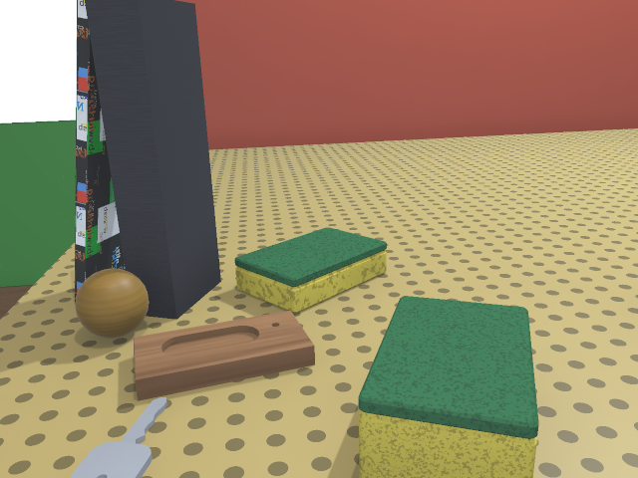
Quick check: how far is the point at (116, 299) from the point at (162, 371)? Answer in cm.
6.2 cm
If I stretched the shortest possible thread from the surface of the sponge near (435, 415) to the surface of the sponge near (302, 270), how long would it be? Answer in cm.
8.4 cm
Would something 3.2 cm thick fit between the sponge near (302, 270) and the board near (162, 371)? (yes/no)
no
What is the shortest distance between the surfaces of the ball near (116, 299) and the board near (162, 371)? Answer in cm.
1.4 cm
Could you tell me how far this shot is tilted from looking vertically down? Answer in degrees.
72 deg
